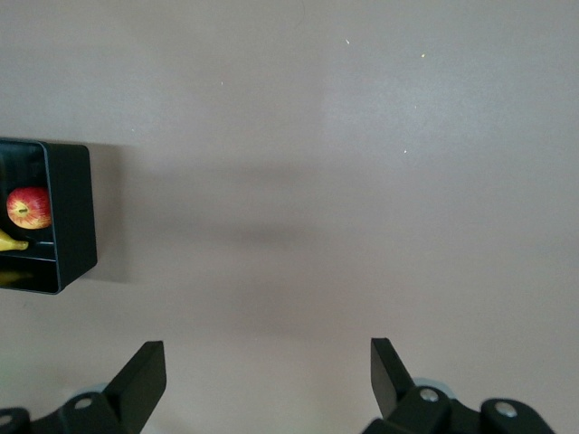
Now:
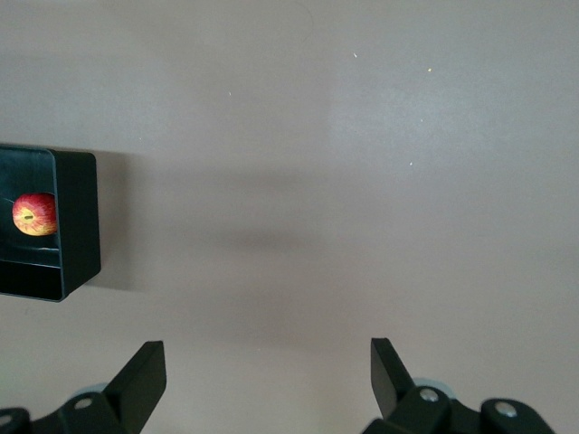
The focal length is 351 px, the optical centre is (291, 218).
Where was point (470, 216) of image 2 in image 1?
[465, 203]
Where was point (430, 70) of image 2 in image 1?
[423, 55]
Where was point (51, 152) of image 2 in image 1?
[43, 145]
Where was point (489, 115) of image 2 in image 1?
[484, 101]
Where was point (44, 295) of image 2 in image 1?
[41, 288]
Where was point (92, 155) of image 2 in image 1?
[85, 147]
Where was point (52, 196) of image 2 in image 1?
[45, 189]
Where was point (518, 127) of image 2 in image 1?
[513, 113]
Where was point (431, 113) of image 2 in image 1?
[425, 100]
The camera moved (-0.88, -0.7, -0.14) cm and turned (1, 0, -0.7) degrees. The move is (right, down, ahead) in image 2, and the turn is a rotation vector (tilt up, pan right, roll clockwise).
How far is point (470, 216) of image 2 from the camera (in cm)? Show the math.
In image 1: (465, 203)
Lens distortion: small
With the camera's turn undone = (465, 203) rotated by (-1, 0, 0.7) degrees = (465, 211)
Shift in x = 465 - 470 = -5 px, too small to triangulate
Depth by eye ≈ 53.2 cm
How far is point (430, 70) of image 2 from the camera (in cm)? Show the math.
In image 1: (423, 55)
Lens distortion: small
With the camera's turn undone = (423, 55) rotated by (-1, 0, 0.7) degrees = (424, 64)
Shift in x = 424 - 430 = -6 px, too small to triangulate
Depth by eye ≈ 49.9 cm
